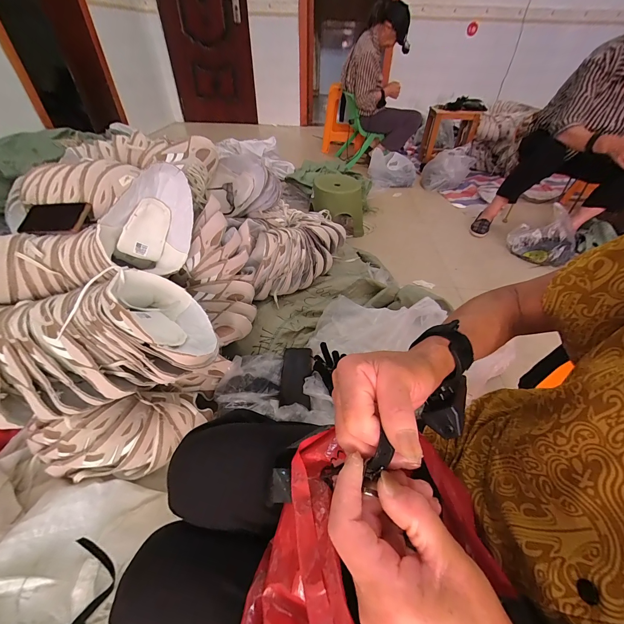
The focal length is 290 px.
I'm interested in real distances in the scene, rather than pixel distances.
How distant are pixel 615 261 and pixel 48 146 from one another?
213.6cm

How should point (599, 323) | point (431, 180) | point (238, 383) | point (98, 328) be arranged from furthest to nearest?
point (431, 180) > point (238, 383) > point (98, 328) > point (599, 323)

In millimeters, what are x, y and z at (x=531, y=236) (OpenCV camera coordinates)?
(1001, -342, 1322)

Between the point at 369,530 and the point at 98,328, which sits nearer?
the point at 369,530

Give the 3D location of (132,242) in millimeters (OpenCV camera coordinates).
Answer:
(-377, -146, 610)

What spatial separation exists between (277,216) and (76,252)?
24.37 inches

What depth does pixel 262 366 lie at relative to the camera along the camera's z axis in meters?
0.73

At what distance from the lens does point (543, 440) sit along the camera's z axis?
23.5 centimetres

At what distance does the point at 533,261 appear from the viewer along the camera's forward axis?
131.3 centimetres

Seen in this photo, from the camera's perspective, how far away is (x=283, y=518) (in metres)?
0.25

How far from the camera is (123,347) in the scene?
50.2 centimetres

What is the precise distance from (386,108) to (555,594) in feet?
8.34

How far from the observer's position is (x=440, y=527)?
15.1 centimetres

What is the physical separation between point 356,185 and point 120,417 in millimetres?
1388

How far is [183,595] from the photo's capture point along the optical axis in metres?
0.24

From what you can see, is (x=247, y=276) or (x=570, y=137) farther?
(x=570, y=137)

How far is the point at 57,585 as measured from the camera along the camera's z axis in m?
0.49

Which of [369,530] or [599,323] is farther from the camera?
[599,323]

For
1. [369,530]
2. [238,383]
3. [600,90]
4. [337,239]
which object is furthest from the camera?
[600,90]

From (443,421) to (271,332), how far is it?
1.868 ft

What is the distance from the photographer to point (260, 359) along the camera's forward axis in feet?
2.40

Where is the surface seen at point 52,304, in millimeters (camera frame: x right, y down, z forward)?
(-474, -13, 530)

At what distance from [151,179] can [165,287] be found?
0.22 m
